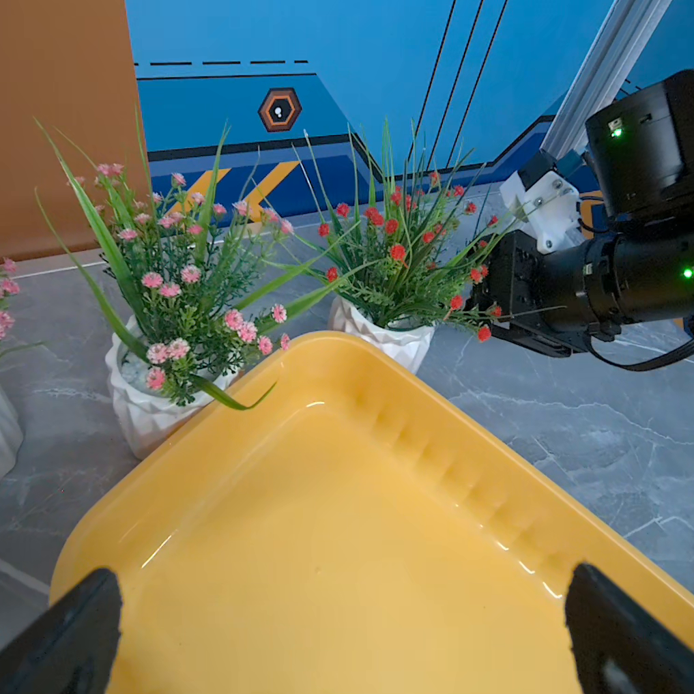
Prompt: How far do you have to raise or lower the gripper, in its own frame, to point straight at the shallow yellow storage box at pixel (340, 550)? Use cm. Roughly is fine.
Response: down 19

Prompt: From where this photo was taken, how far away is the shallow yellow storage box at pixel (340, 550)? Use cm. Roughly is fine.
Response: 33

